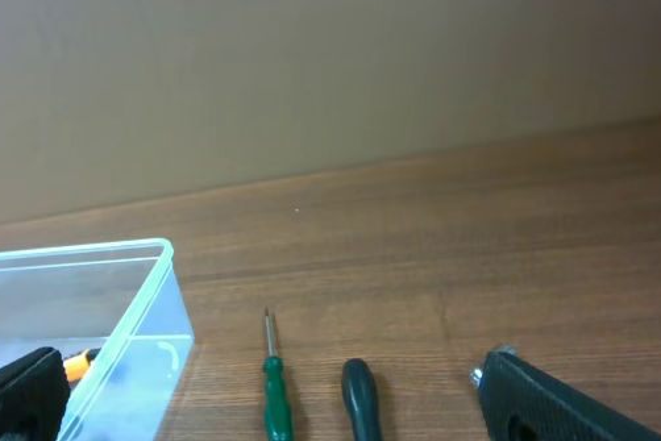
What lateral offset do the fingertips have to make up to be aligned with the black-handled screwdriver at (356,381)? 5.3 cm right
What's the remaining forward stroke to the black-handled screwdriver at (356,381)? 14.2 cm
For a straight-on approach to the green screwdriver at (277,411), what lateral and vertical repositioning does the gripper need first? 0.0 cm right; 16.3 cm down
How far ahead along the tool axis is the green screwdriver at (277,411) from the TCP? 12.9 cm
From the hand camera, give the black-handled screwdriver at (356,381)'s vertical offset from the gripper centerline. 14.9 cm down
